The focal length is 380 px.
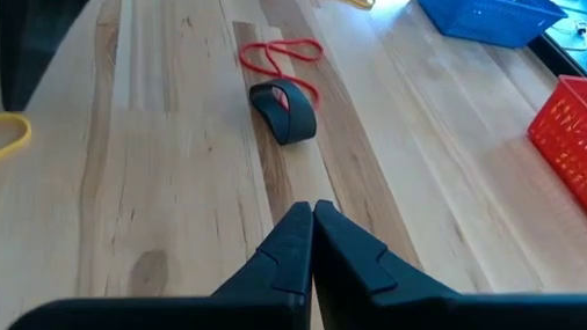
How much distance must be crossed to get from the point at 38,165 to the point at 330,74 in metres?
0.220

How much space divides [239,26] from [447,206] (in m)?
0.218

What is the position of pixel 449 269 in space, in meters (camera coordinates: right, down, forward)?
(0.094, 0.063, 0.233)

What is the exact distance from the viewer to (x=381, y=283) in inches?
2.46

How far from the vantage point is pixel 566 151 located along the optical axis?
0.324 metres

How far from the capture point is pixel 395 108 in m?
0.318

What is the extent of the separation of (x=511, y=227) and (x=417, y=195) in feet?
0.249

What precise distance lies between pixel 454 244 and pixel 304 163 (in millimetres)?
109

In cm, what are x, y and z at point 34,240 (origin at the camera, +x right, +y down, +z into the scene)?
(-11.6, 3.4, 16.4)

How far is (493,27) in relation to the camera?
0.438 m

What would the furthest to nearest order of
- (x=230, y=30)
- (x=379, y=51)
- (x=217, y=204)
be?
(x=379, y=51) → (x=230, y=30) → (x=217, y=204)

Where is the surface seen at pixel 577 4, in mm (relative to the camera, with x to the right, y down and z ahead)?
(2755, -1572, 3686)

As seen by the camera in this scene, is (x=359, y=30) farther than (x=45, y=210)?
Yes

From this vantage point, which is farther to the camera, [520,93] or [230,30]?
[520,93]

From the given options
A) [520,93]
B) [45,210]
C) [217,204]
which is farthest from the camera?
[520,93]

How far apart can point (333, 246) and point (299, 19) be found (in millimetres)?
321

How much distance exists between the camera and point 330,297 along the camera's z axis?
82mm

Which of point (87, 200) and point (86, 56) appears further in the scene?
point (86, 56)

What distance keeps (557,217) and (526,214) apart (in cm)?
3.3

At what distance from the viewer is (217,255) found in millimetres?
189

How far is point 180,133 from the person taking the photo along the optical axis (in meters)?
0.227

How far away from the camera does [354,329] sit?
67mm

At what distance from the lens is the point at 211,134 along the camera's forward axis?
0.769 feet
